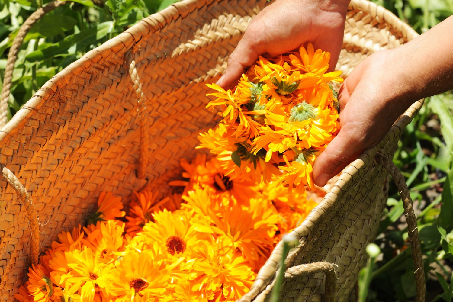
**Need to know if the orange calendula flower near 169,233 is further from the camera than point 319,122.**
Yes

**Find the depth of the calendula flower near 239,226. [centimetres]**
60 centimetres

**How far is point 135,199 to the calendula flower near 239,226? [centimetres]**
14 centimetres

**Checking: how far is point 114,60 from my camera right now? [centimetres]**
60 centimetres

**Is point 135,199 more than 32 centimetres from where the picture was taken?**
Yes

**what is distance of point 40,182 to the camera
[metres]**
0.57 metres

